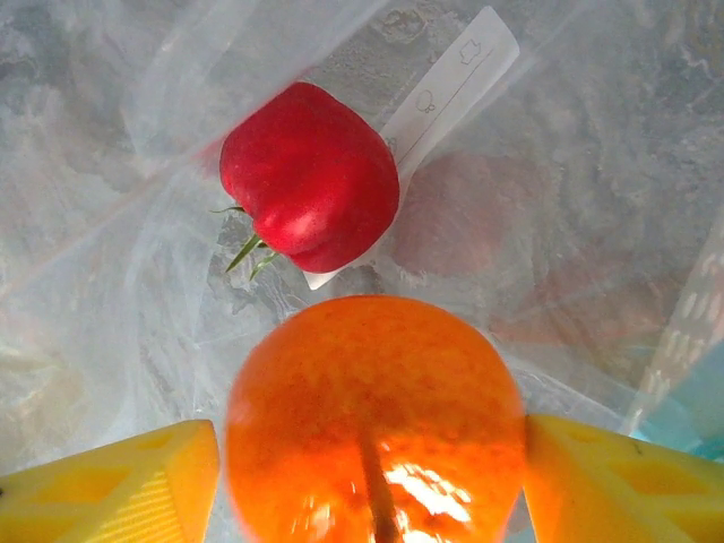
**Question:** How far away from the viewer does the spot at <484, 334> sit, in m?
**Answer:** 0.197 m.

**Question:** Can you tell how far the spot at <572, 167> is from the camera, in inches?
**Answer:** 7.3 in.

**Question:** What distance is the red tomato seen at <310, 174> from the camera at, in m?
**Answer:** 0.159 m.

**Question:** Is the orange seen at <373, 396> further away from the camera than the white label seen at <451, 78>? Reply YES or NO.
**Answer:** NO.

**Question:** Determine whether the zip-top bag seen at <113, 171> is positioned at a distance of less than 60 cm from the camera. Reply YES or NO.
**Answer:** YES.

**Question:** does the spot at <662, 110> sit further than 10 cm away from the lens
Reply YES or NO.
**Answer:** YES.

